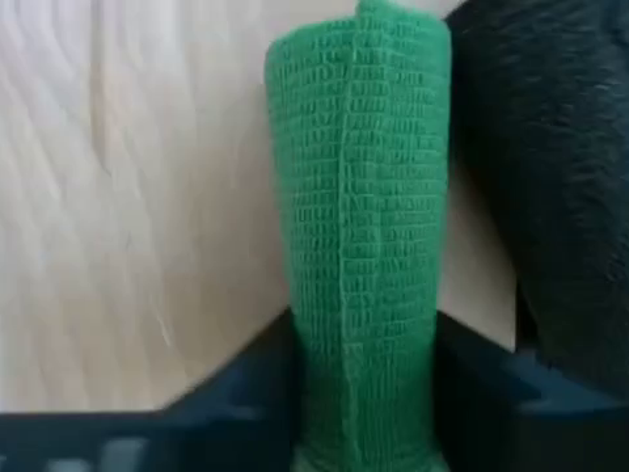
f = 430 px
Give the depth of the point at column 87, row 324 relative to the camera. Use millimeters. 104
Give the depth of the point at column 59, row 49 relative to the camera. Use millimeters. 100
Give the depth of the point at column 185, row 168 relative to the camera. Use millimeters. 107
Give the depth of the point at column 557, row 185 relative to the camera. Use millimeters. 92
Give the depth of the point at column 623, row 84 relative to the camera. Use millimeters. 91
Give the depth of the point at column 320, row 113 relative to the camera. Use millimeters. 75
